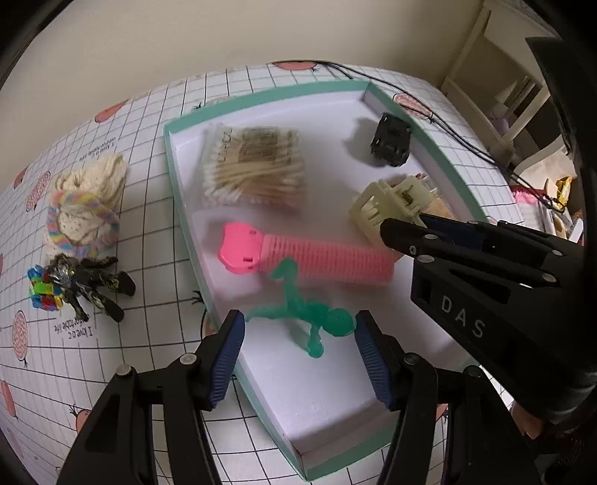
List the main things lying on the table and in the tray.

There is a tray holding a pack of cotton swabs, a pink ribbed object, a green figure, a black clip and a cream clip, and beside it are a dark toy figure, a colourful block, a pastel cord and a cream bundle of cord.

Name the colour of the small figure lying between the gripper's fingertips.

Teal green

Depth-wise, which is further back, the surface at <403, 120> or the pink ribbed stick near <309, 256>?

The surface at <403, 120> is deeper.

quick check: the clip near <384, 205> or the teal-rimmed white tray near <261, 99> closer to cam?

Going with the clip.

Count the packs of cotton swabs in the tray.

There is one pack of cotton swabs in the tray.

